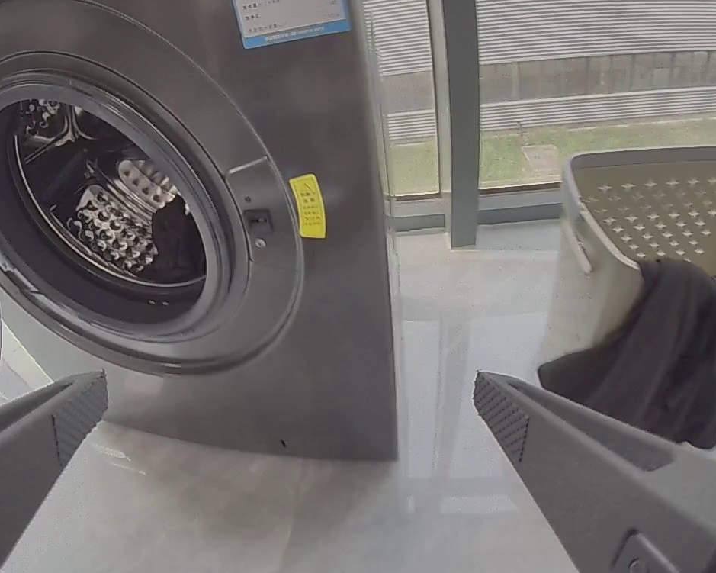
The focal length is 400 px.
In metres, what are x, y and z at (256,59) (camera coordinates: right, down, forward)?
(-0.060, -0.138, 0.210)

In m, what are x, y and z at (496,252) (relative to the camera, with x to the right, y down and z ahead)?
(0.328, -0.070, 0.942)

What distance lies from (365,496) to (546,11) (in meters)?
0.971

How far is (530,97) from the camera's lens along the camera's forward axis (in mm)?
852

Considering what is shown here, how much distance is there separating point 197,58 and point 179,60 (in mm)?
15

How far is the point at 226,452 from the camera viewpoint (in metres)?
0.653

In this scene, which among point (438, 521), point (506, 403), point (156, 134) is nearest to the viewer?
point (506, 403)

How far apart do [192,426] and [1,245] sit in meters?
0.393

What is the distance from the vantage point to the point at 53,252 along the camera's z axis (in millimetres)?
431

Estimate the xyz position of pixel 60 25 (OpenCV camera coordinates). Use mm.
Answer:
(-212, -178, 189)

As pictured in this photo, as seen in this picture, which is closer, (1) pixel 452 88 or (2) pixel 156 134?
(2) pixel 156 134

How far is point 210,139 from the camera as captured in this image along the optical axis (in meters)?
0.259

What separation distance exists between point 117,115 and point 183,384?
373 millimetres

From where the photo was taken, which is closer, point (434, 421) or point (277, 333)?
point (277, 333)

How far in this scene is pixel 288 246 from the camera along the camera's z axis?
0.324 m

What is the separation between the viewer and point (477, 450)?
628 mm

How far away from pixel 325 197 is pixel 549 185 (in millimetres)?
923

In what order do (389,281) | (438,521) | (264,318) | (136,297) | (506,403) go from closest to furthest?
1. (506,403)
2. (389,281)
3. (264,318)
4. (136,297)
5. (438,521)

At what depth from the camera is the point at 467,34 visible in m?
0.622

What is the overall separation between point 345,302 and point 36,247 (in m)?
0.400

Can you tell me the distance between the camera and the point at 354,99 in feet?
0.751

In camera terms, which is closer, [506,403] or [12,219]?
[506,403]

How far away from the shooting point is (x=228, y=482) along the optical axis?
617mm
